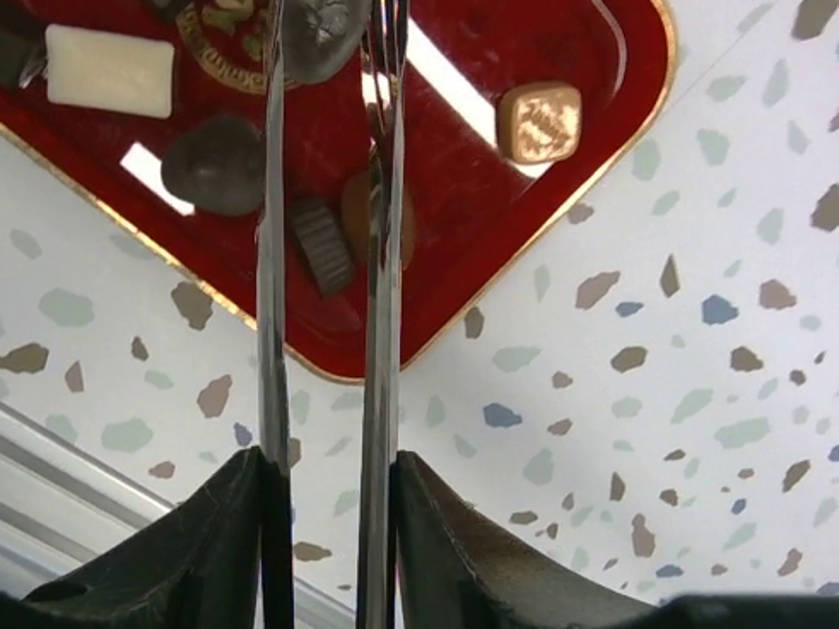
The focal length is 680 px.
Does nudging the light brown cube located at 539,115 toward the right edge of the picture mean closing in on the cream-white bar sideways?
no
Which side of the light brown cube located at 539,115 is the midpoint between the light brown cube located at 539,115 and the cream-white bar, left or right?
left
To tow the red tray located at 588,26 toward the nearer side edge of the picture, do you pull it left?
no
